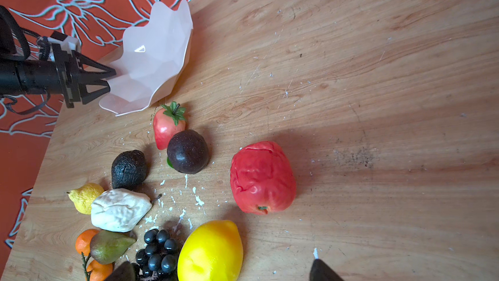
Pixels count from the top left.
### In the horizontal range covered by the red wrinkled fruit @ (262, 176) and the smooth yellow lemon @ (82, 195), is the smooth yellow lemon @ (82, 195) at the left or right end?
left

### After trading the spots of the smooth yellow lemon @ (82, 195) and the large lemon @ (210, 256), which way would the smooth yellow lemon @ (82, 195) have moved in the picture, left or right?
right

